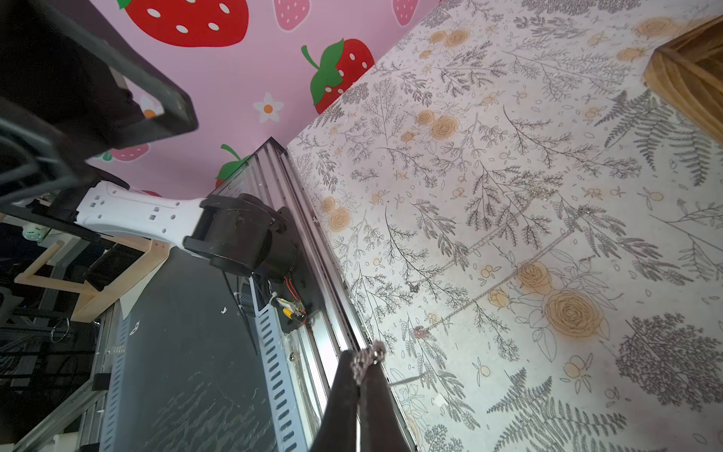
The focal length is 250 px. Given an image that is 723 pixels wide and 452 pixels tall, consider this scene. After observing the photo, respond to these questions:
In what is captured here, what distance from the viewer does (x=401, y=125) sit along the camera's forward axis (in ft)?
1.38

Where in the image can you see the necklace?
[368, 356]

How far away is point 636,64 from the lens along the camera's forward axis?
0.28 metres

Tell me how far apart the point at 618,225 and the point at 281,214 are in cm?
44.2

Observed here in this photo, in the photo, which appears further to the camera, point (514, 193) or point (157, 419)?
point (157, 419)

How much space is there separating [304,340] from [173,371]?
275 millimetres

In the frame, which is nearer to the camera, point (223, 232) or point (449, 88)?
point (223, 232)

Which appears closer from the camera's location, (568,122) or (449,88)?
(568,122)

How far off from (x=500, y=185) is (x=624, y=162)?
11.0cm

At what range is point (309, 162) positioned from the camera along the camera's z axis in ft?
1.63

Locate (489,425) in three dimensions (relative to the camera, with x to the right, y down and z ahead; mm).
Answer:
(118, 169, 224)

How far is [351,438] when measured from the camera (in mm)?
60

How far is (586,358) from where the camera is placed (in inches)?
8.35

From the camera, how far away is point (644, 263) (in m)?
0.22

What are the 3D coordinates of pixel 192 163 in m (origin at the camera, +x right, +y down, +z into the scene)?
(-0.365, -0.119, 0.562)

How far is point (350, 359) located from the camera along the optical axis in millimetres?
88

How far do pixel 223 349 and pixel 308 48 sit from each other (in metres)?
0.54

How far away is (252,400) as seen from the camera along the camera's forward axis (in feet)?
1.11
